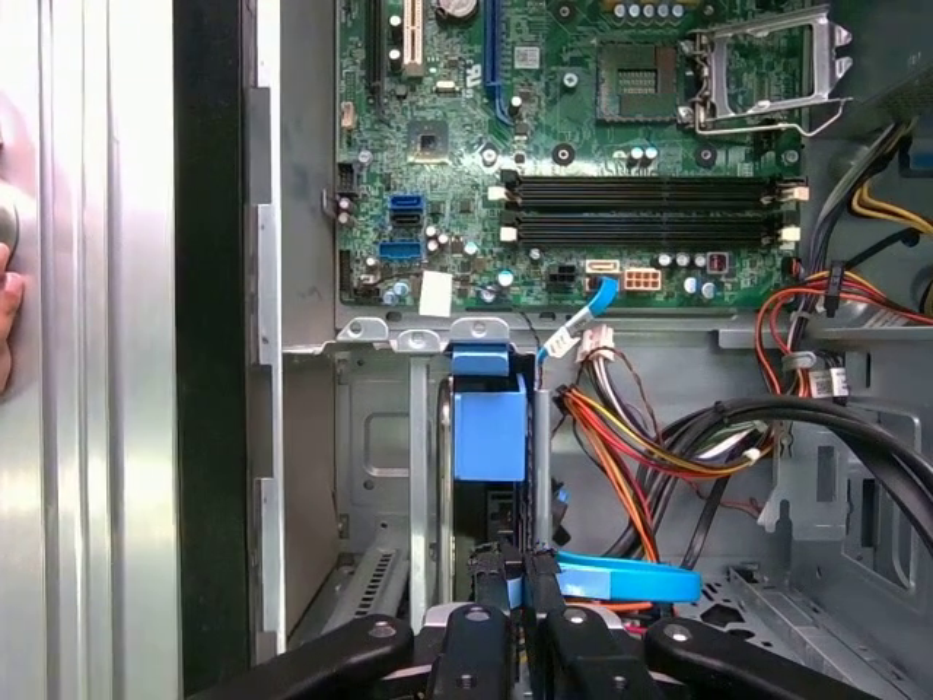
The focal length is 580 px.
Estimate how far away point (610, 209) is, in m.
0.301
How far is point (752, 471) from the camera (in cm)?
31.9
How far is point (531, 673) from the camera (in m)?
0.121
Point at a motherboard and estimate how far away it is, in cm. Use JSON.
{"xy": [522, 156], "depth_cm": 30.4}
